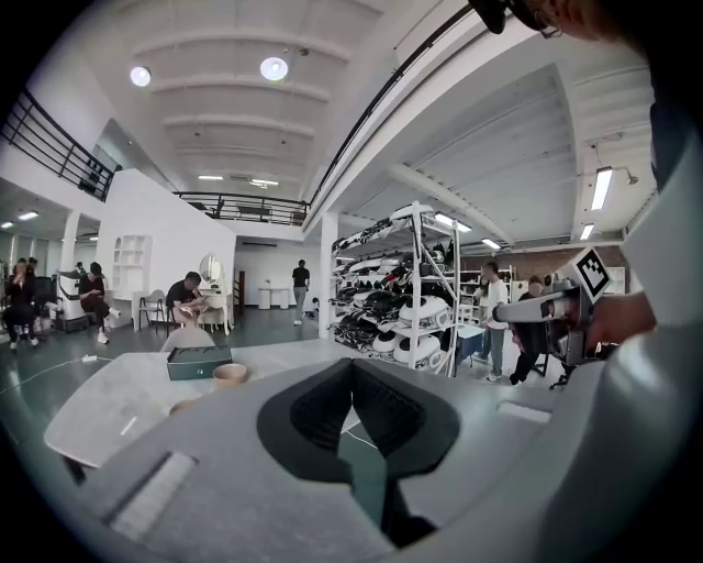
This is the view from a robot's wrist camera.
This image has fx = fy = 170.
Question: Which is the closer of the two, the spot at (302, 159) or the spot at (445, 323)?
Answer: the spot at (445, 323)

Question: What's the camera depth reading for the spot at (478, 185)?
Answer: 6.8 feet

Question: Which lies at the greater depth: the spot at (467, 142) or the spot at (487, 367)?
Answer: the spot at (487, 367)

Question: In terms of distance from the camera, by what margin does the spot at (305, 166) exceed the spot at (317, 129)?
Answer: 6.4 feet

